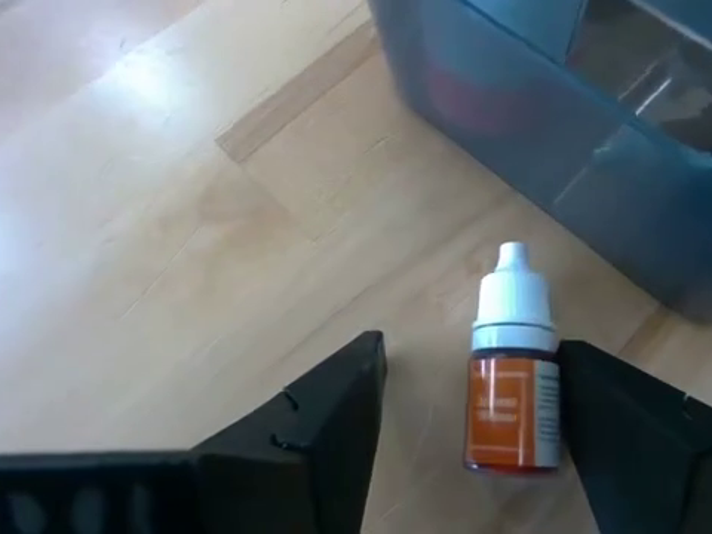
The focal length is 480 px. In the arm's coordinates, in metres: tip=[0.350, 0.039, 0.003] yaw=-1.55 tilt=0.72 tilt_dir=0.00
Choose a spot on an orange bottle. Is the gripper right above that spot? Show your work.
Orange bottle: at (512, 399)
Where the gripper would land: (471, 356)
Offset right in the picture ~ 0.006 m
Offset up in the picture ~ -0.011 m
Picture right, in the arm's axes = (cos(yaw), sin(yaw)) = (cos(-1.55), sin(-1.55)) = (0.021, -1.000)
Picture up, in the arm's axes = (-sin(yaw), cos(yaw)) = (1.000, 0.021)
Move = offset right * picture right + offset up * picture up = 0.006 * (0.021, -1.000) + (-0.011) * (1.000, 0.021) = (-0.011, -0.006) m
New position = tip + move = (0.350, 0.039) + (-0.011, -0.006) = (0.339, 0.033) m
Distance to move = sqrt((-0.011)**2 + (-0.006)**2) = 0.013 m
Lined up (within 0.02 m)? 0.013 < 0.02, so yes
